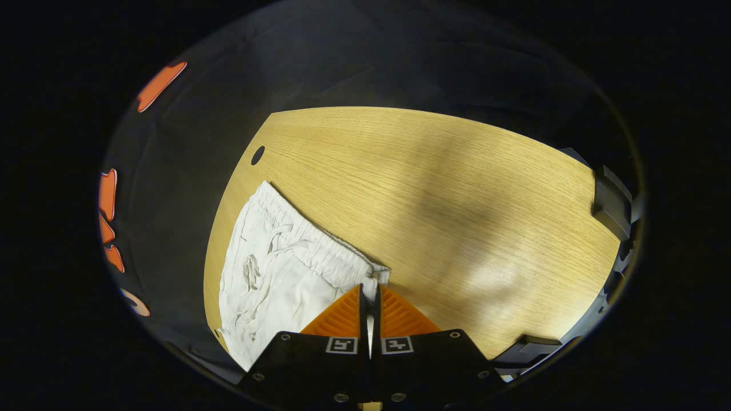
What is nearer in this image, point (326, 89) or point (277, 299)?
point (277, 299)

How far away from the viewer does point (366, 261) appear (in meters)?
0.156

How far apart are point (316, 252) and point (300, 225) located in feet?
0.152

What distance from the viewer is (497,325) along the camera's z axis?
89 millimetres

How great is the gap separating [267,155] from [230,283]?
1.076 feet

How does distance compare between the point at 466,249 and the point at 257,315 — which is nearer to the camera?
the point at 466,249

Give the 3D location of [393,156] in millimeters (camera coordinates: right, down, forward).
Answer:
(28, -64, 183)

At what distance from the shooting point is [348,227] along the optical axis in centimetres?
18.5

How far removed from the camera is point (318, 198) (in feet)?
0.712

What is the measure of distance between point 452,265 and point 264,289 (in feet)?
0.828

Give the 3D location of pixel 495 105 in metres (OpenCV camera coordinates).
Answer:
(0.523, -0.480, 0.486)

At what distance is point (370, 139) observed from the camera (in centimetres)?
20.6

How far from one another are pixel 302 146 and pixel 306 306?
10.46 inches

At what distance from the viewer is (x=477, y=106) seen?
1.786 ft

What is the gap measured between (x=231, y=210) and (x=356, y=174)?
1.213 ft

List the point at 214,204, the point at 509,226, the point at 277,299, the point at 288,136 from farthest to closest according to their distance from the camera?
the point at 214,204 > the point at 288,136 > the point at 277,299 > the point at 509,226

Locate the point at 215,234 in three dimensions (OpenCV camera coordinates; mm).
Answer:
(-453, 85, 406)

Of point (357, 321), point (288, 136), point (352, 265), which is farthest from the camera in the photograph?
point (288, 136)

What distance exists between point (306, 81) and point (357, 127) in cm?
40.1

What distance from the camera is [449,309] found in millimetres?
116

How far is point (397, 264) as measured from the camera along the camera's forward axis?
149 mm

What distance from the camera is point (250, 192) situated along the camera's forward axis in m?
0.330
